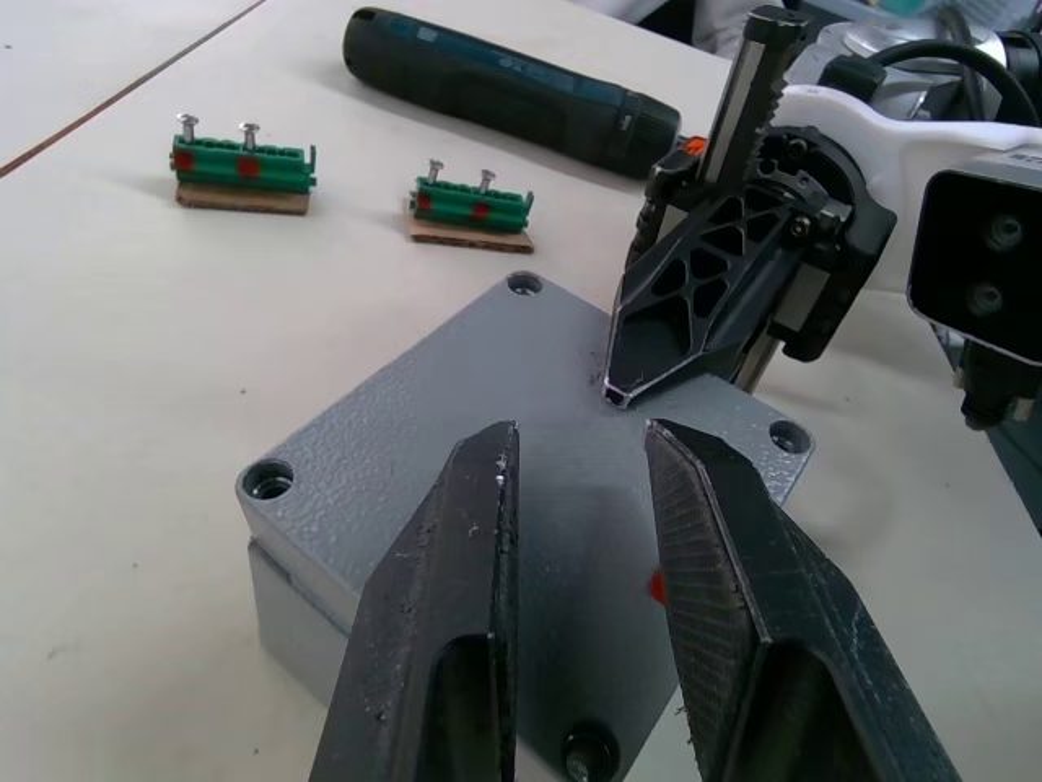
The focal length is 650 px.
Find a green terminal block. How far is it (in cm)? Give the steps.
Location: (440, 202)
Opposite edges: (415, 188), (529, 209)
Span in the image = √((529 − 415)² + (209 − 188)²) = 116 px
Physical span ≈ 4.6 cm
Distance = focal length × physical span ÷ span in the image = 650 × 4.6 ÷ 116 = 25.8 cm
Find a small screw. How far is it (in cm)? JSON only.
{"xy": [186, 121], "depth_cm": 21.5}
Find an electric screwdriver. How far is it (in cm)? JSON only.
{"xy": [440, 69], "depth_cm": 31.0}
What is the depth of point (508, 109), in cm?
32.0
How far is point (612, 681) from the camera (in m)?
0.086
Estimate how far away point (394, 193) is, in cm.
26.8
